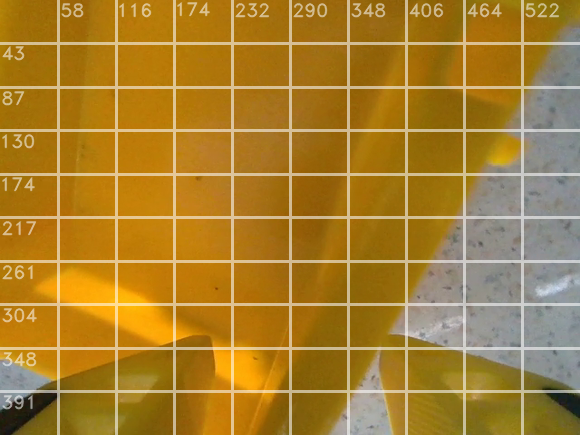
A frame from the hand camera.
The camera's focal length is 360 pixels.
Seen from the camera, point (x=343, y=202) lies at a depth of 11.6 centimeters.
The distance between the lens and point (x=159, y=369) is 7.1 centimeters.
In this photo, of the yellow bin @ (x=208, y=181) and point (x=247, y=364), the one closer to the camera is the yellow bin @ (x=208, y=181).
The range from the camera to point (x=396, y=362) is 8.2 centimeters.
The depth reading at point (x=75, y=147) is 13.0 centimeters.
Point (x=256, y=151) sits 11.7 centimeters from the camera.
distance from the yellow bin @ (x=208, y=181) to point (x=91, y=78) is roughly 5.4 centimeters
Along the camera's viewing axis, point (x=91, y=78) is 12.1 centimeters out.
